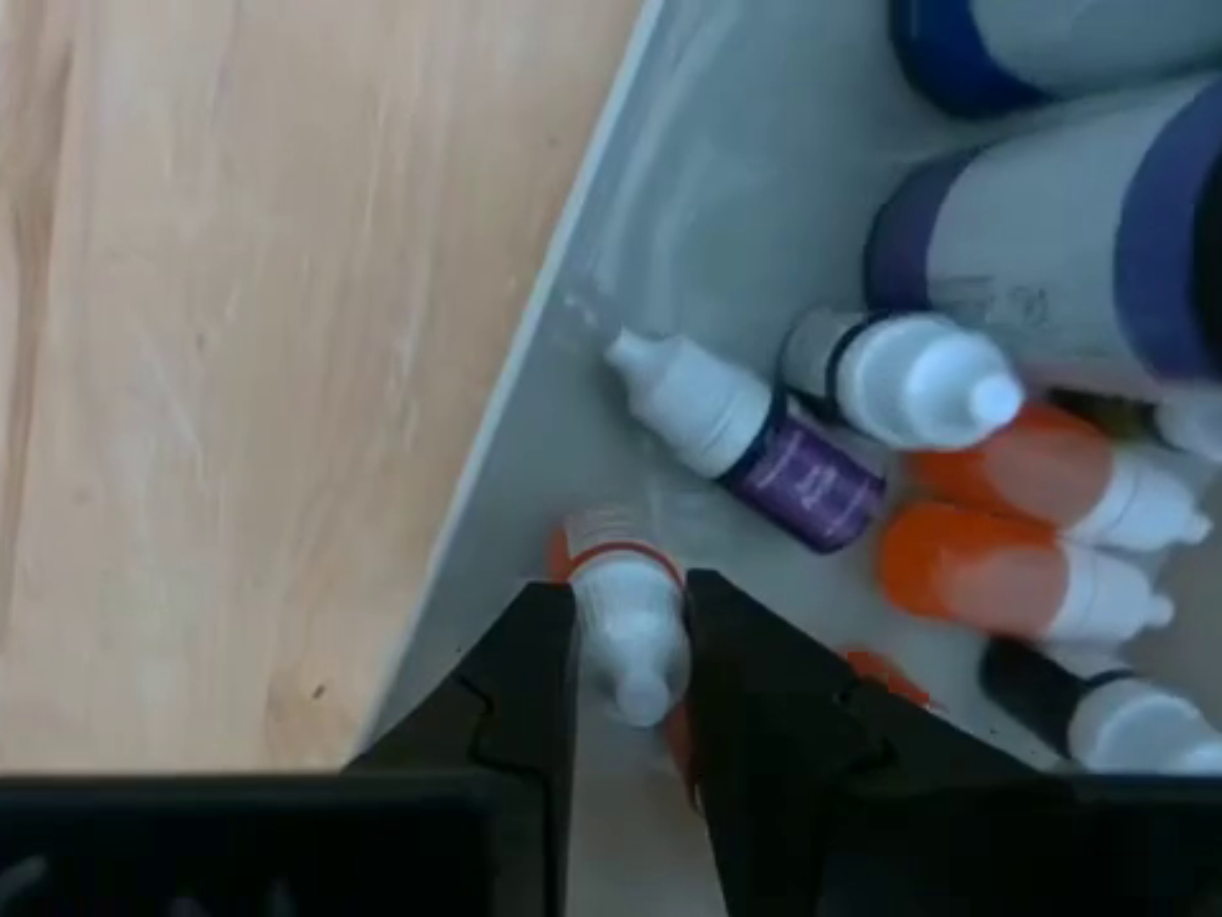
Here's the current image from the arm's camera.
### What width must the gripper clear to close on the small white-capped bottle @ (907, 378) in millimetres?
The small white-capped bottle @ (907, 378): about 18 mm.

